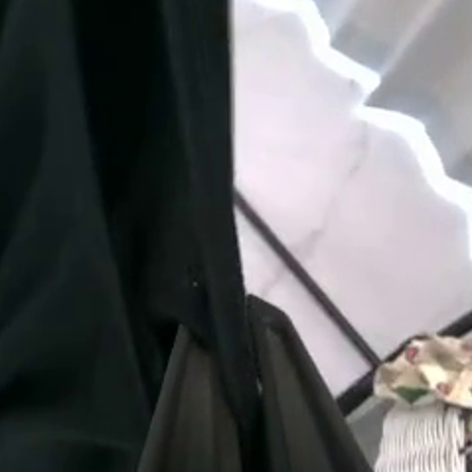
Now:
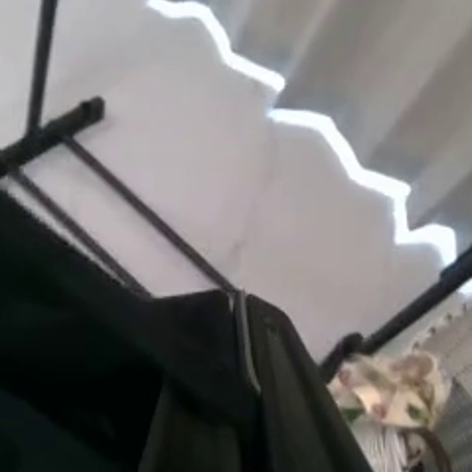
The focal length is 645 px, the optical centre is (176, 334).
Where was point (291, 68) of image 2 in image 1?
[387, 67]
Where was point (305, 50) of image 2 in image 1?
[404, 50]
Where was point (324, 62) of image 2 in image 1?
[426, 62]
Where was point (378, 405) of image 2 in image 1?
[443, 384]
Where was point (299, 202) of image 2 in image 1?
[381, 200]
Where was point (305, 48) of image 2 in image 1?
[404, 48]
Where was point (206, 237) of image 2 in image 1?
[284, 222]
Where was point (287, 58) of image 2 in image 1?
[384, 57]
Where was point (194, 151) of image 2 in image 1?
[283, 137]
